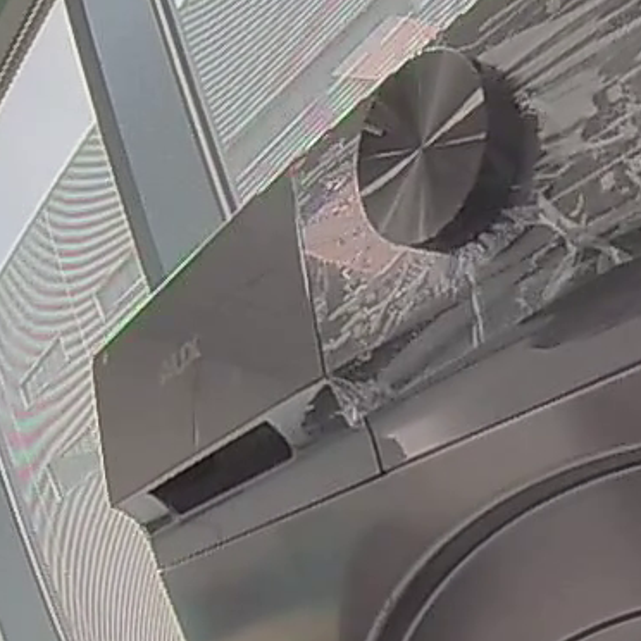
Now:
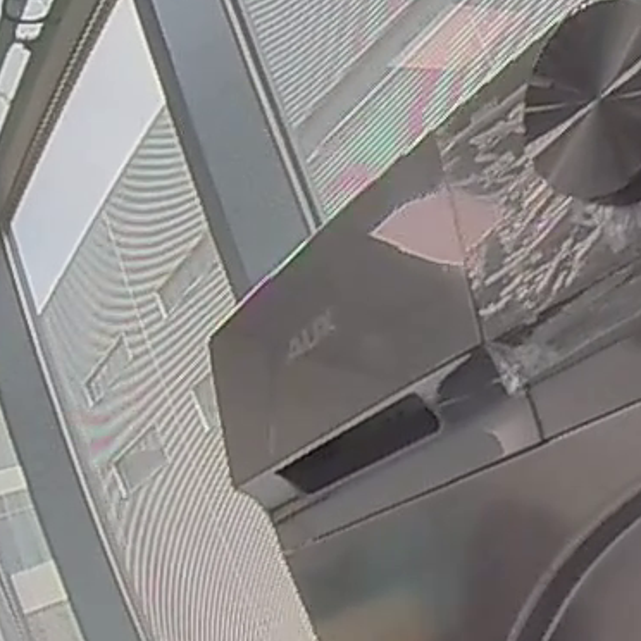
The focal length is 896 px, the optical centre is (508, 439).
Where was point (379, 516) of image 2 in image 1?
[239, 540]
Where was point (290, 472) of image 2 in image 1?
[162, 493]
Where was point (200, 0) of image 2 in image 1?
[133, 8]
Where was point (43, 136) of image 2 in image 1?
out of view
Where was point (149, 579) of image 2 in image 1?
[73, 586]
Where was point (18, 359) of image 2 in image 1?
out of view
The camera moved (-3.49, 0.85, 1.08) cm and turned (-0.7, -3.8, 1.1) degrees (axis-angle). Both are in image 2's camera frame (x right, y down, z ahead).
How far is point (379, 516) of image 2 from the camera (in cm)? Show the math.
In image 1: (239, 540)
Lens distortion: too large to triangulate
Estimated depth ≈ 38.2 cm
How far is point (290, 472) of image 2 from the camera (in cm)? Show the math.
In image 1: (162, 493)
Lens distortion: too large to triangulate
Estimated depth ≈ 41.5 cm
